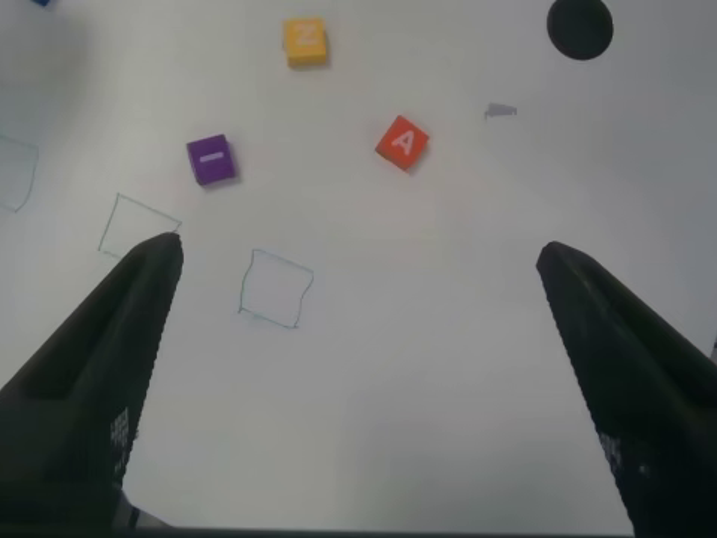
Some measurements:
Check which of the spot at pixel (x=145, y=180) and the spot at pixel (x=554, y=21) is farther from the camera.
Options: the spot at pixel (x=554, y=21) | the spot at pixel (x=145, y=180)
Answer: the spot at pixel (x=554, y=21)
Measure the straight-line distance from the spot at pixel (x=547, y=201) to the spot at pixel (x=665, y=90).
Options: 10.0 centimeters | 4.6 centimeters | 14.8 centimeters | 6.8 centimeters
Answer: 14.8 centimeters
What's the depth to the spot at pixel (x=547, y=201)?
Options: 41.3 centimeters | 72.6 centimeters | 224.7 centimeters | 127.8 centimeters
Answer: 41.3 centimeters
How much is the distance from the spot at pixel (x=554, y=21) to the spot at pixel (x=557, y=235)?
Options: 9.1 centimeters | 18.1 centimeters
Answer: 18.1 centimeters
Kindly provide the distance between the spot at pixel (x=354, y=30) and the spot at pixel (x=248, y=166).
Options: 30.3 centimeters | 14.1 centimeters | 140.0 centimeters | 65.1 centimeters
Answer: 14.1 centimeters
